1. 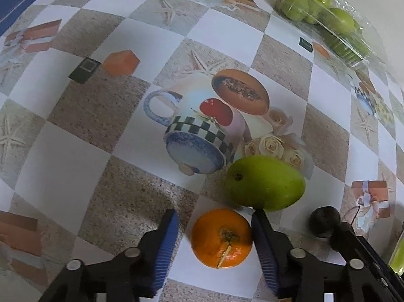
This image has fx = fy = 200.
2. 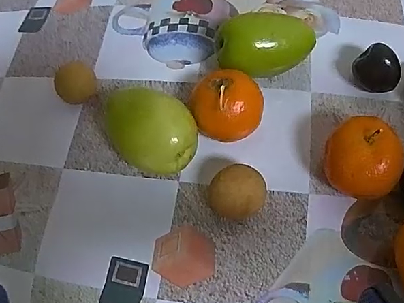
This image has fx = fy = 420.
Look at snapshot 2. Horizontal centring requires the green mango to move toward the left.
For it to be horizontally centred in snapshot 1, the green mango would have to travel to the left.
